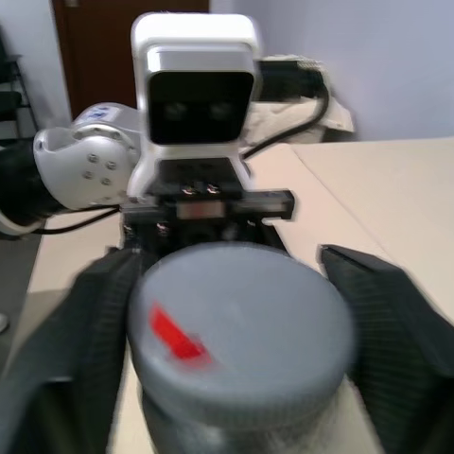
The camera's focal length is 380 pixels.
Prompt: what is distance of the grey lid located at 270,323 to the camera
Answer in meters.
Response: 0.075 m.

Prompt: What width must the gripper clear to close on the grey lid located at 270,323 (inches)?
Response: 1.7 in.

